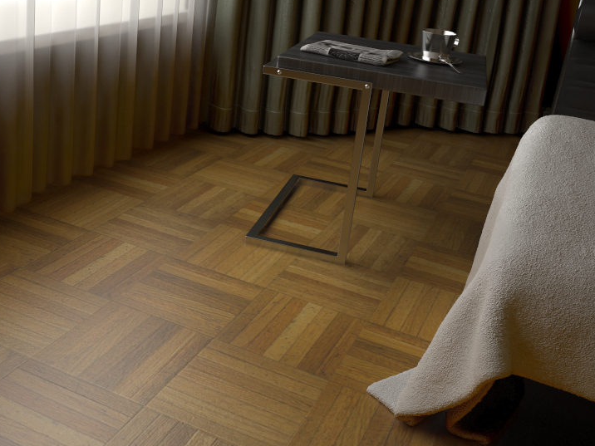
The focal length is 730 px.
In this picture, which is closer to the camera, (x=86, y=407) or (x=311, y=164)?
(x=86, y=407)

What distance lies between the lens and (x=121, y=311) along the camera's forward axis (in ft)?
5.32

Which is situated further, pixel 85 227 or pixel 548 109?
pixel 548 109

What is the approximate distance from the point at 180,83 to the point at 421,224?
997mm

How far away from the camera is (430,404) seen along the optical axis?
53.2 inches

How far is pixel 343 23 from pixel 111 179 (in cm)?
113

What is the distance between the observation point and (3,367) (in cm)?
139

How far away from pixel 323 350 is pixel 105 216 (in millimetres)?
804

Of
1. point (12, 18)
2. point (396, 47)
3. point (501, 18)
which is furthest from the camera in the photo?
point (501, 18)

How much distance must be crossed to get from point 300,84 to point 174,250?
45.2 inches

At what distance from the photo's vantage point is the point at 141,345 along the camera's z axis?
4.97 ft

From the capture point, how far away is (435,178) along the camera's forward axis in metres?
2.70

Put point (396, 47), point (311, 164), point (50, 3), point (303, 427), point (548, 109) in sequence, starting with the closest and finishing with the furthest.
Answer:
point (303, 427) → point (50, 3) → point (396, 47) → point (548, 109) → point (311, 164)

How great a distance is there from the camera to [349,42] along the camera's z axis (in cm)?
213

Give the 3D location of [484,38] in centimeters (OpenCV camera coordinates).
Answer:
(80, -79, 314)

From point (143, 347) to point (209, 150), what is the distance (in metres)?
1.28

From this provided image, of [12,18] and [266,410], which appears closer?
[266,410]

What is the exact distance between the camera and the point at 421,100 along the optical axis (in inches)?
128

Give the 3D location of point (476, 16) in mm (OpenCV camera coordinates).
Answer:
(773, -890, 3131)

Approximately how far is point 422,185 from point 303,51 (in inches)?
34.5

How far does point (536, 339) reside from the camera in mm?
1237

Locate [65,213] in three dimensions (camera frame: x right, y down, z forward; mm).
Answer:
(-652, -27, 2039)

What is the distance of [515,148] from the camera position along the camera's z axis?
3194 millimetres
